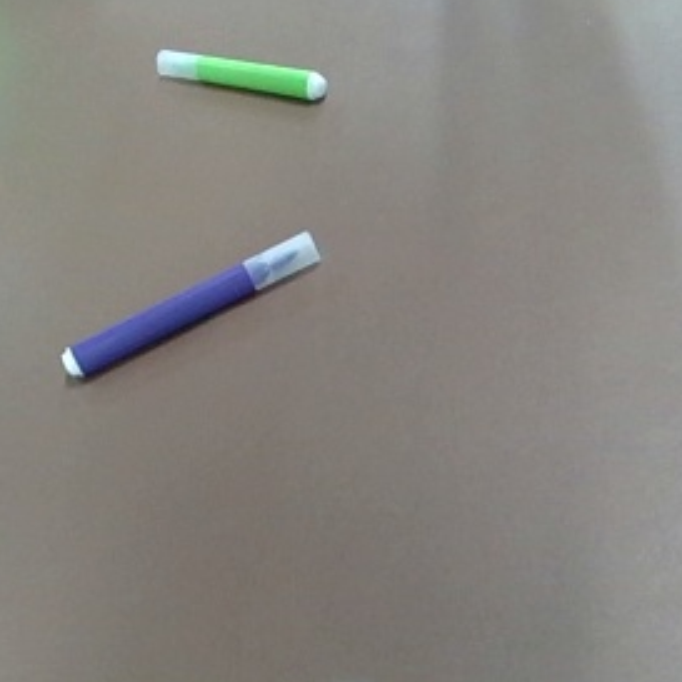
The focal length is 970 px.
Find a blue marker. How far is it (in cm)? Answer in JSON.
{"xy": [296, 256], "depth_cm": 46.6}
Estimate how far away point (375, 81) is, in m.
0.561
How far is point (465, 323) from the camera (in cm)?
42.1
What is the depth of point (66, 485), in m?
0.418
